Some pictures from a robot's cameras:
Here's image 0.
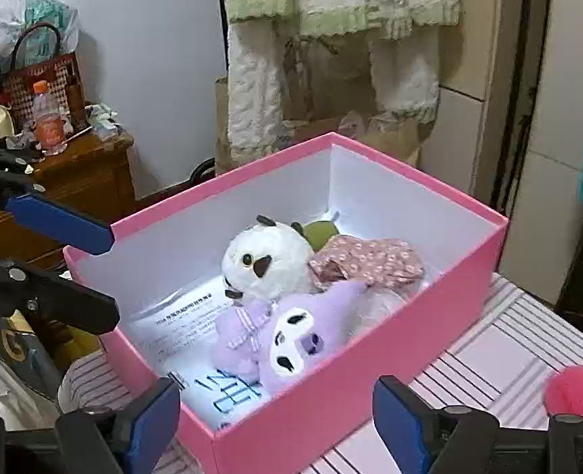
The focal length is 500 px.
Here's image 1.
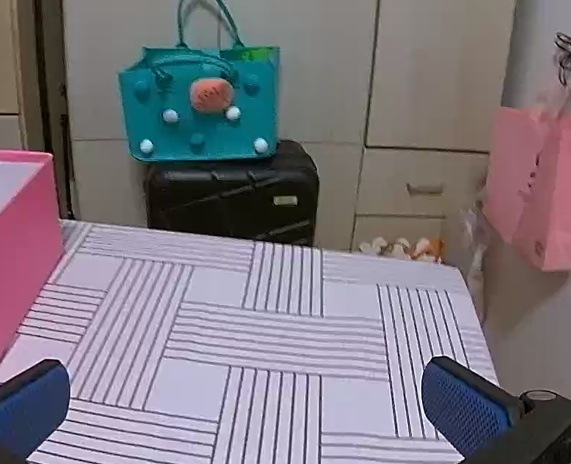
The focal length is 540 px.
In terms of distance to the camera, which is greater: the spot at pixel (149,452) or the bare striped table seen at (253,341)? The bare striped table seen at (253,341)
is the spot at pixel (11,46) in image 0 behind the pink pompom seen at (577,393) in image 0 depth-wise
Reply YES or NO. YES
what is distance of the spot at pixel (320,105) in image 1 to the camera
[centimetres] 125.2 cm
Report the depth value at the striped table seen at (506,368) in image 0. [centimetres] 39.2 cm
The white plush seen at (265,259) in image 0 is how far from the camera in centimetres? 41.1 cm
